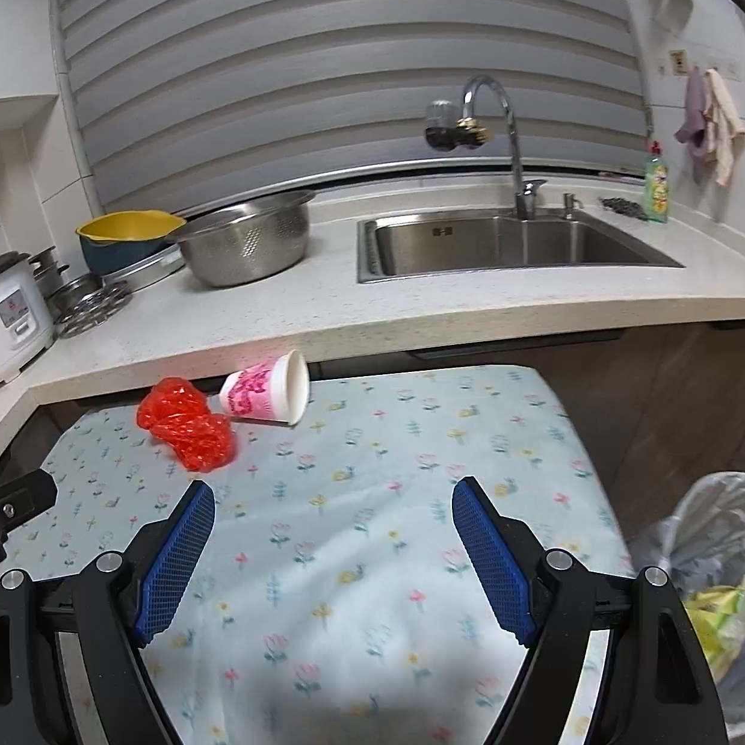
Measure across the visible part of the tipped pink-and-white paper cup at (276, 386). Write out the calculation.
Real size: about 9.6 cm
Edges: (224, 381), (309, 390)
Apparent size = sqrt((309 - 224)^2 + (390 - 381)^2) = 85 px
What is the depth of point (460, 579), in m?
0.22
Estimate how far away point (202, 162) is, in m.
0.81
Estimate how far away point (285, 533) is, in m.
0.28
